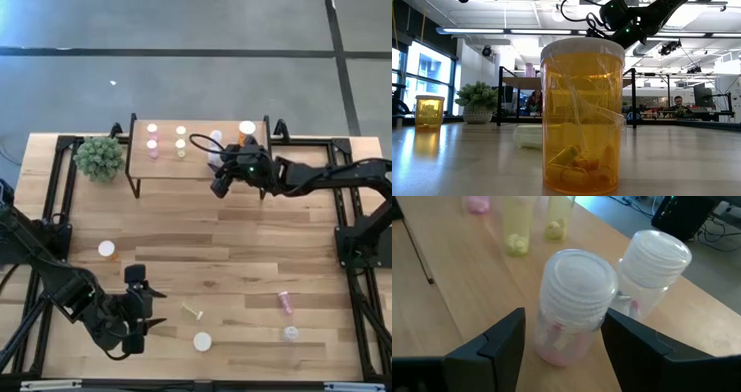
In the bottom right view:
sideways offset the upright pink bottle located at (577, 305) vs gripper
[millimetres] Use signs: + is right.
+2

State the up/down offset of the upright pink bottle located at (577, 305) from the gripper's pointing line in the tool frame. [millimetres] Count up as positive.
+17

